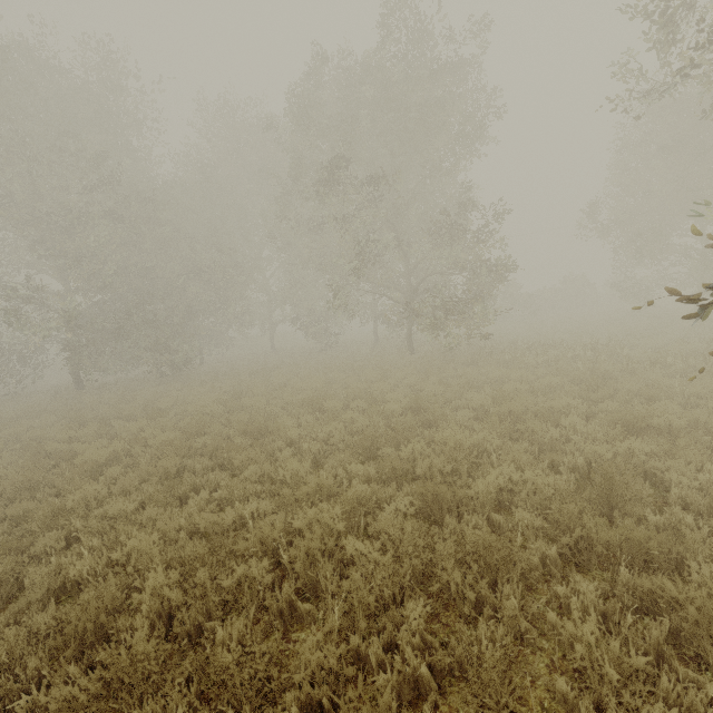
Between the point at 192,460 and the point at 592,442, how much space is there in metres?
8.30

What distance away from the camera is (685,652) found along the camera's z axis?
2.98 m

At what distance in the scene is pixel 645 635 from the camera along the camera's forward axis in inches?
116

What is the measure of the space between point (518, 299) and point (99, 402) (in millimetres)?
29479

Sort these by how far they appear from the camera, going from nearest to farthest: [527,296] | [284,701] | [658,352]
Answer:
[284,701] → [658,352] → [527,296]

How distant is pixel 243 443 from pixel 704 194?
22.5m

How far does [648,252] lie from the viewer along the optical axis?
18953 mm

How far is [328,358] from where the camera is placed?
66.4ft

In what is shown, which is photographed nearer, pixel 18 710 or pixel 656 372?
pixel 18 710

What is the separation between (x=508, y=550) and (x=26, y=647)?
4762 mm

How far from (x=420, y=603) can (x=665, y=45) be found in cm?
1160

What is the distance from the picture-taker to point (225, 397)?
1427cm

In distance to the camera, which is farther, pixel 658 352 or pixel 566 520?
pixel 658 352

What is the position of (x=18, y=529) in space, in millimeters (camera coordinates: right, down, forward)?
(-5768, 2955, 6082)

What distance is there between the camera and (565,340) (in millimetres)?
17062

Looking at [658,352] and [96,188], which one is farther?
[96,188]

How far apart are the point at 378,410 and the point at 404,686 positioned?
7312mm

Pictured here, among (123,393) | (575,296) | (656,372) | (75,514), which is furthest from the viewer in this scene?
(575,296)

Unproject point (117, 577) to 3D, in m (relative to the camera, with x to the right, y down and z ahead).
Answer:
(-2.71, 2.51, 4.04)

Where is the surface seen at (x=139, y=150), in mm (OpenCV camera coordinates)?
(-12802, -12144, 21062)

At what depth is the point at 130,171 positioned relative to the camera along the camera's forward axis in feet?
70.3

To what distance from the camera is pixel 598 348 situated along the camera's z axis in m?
12.6

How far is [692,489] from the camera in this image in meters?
4.76
